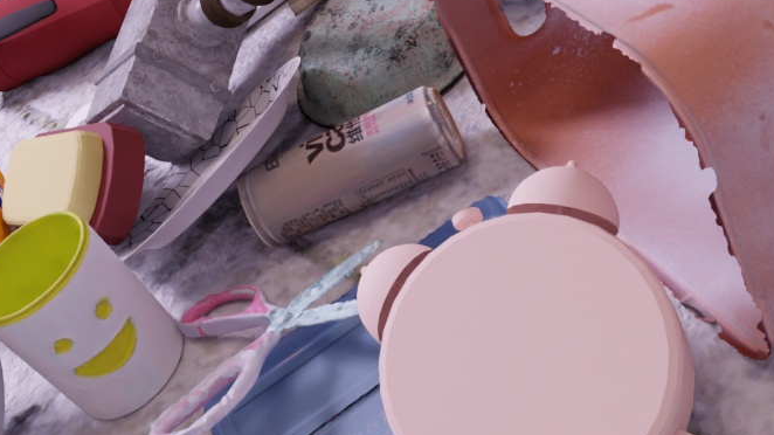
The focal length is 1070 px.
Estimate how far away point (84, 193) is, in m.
0.75
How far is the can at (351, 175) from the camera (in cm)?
66.8
